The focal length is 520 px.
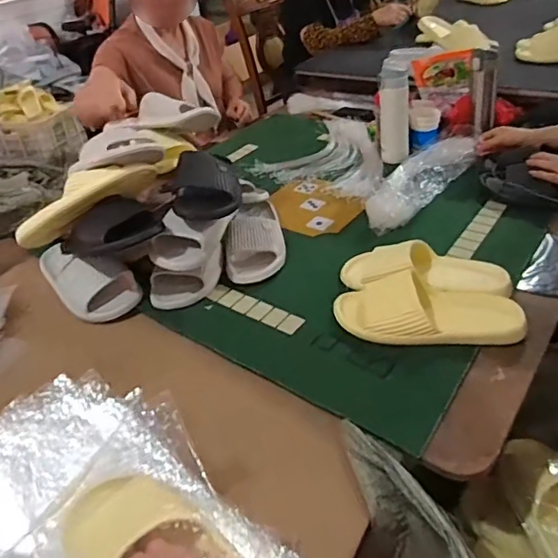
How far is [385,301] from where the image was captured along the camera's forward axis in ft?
2.539

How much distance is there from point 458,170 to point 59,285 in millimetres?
846

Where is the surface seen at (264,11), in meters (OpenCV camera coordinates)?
(-0.070, -1.248, 2.249)

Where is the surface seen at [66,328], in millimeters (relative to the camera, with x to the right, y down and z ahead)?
(-347, 72, 872)

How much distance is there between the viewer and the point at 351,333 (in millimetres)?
771

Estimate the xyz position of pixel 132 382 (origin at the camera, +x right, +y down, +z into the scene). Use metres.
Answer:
(-0.199, 0.130, 0.737)

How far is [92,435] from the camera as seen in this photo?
0.659m

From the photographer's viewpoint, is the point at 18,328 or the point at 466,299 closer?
the point at 466,299

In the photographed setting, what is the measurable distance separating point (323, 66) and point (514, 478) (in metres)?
1.543

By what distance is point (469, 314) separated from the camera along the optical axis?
0.759m

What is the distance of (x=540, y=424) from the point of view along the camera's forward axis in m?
0.843

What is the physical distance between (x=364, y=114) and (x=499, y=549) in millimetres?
1129

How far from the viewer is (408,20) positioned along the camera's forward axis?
1781 mm

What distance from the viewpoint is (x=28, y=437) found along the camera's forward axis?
2.159ft

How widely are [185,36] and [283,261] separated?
0.927 metres

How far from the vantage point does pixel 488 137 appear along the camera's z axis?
1.210m

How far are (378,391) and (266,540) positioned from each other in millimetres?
246

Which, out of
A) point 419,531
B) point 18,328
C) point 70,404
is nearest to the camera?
point 419,531

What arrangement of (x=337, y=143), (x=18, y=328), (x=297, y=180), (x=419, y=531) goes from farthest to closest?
(x=337, y=143), (x=297, y=180), (x=18, y=328), (x=419, y=531)

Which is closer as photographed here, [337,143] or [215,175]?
[215,175]

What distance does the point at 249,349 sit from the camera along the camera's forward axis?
0.793 meters

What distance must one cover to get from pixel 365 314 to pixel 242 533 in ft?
1.076

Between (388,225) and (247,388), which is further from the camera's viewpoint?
(388,225)
